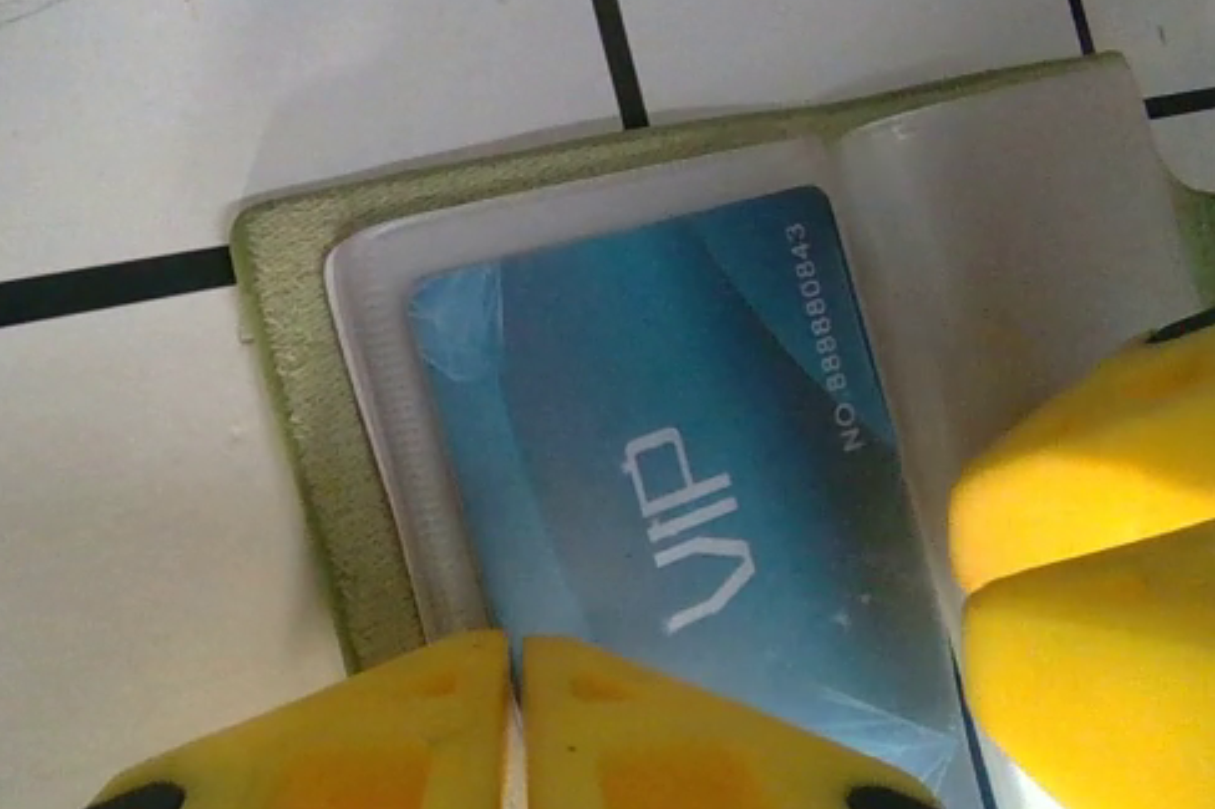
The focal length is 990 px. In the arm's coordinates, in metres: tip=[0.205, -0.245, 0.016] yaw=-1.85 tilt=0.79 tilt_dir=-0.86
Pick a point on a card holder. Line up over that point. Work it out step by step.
Card holder: at (292, 255)
Where the gripper would land: (471, 669)
Gap right in the image ~ -0.021 m
Gap up in the image ~ 0.041 m
Image right, in the arm's axes = (cos(yaw), sin(yaw)) = (cos(-1.85), sin(-1.85)) = (-0.276, -0.961)
Image up, in the arm's axes = (-sin(yaw), cos(yaw)) = (0.961, -0.276)
Move = gap right * image right + gap up * image up = -0.021 * (-0.276, -0.961) + 0.041 * (0.961, -0.276) = (0.045, 0.009) m
New position = tip + move = (0.205, -0.245) + (0.045, 0.009) = (0.250, -0.236) m
Length of the move = sqrt(0.045**2 + 0.009**2) = 0.046 m
Lined up to begin with (within 0.02 m)? 0.046 >= 0.02, so no
